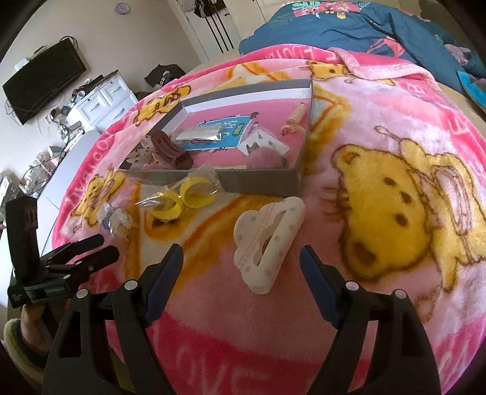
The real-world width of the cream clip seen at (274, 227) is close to 4.1 cm.
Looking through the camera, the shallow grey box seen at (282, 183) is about 16.3 cm away.
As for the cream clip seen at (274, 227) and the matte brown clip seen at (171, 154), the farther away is the matte brown clip.
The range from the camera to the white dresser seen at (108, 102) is 106.7 cm.
